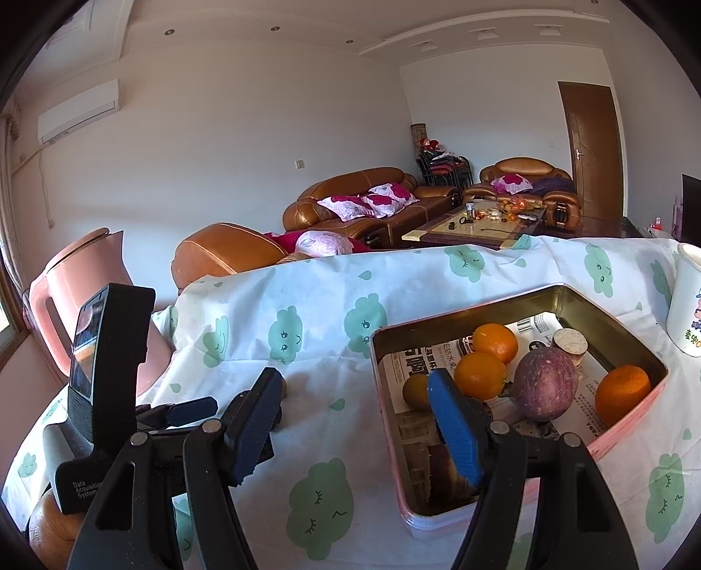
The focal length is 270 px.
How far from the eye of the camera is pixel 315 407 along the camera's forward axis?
0.208 metres

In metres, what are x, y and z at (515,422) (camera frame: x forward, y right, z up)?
(0.150, 0.113, -0.084)

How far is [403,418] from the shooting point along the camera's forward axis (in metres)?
0.181

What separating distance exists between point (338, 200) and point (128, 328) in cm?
247.7

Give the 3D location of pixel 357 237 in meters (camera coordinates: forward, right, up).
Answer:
(2.014, 0.032, 0.493)

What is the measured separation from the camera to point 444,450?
11.9 centimetres

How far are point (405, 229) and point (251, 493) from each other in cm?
244.4

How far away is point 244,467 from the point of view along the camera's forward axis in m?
0.064

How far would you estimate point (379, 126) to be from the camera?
10.819 feet

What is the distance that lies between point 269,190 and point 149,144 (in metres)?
1.310

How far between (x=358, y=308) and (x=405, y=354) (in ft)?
0.244

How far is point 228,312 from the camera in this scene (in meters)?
0.305

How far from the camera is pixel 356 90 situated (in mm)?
2868

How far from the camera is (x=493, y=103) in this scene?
9.222 feet

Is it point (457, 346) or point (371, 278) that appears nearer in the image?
point (457, 346)

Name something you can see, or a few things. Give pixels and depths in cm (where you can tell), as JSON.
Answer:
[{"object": "small brownish fruit", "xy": [416, 390], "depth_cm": 18.1}, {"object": "white paper cup", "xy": [688, 303]}, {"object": "pale cut disc", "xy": [570, 344], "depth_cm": 15.6}, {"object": "smooth pink plastic jug", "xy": [79, 281]}]

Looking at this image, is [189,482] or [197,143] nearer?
[189,482]

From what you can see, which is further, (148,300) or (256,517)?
(256,517)
